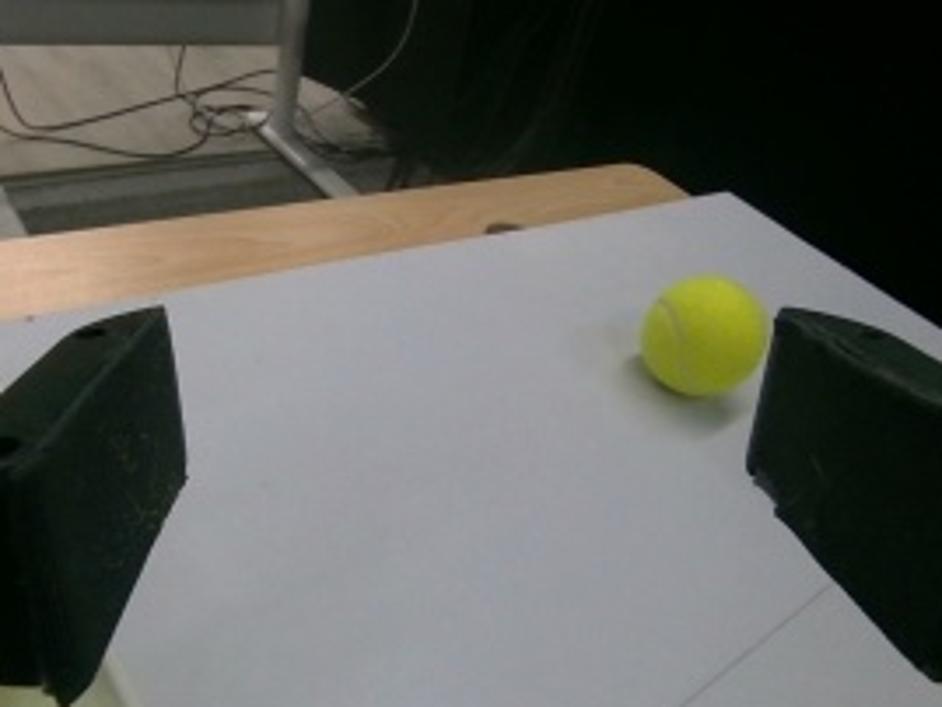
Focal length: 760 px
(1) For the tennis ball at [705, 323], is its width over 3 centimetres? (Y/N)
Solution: Y
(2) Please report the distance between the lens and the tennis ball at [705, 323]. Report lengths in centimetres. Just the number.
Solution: 39.6
